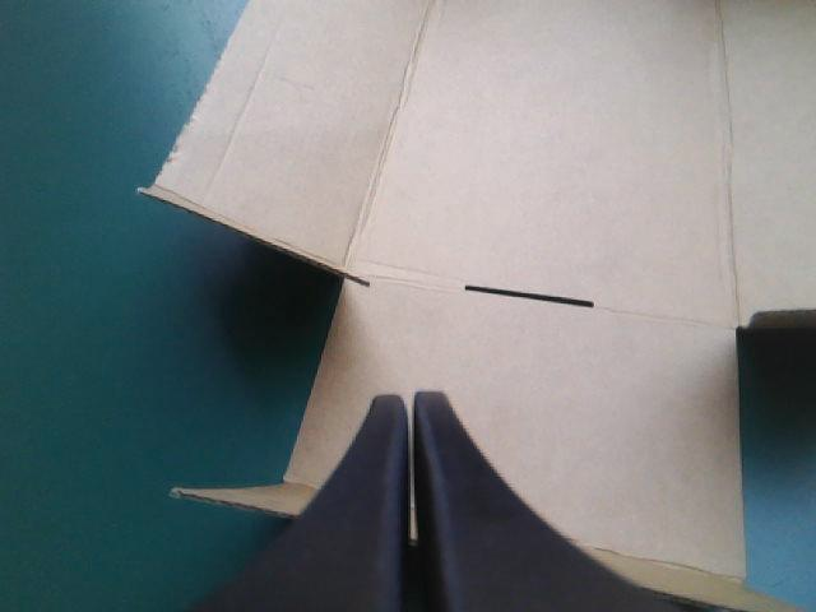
(1) lateral delta fingertips to the box at (550, 153)
Solution: Right 7.7cm
(2) I'd like to know the vertical offset, gripper frame, from my fingers' line to the box at (550, 153).
Solution: Up 1.4cm
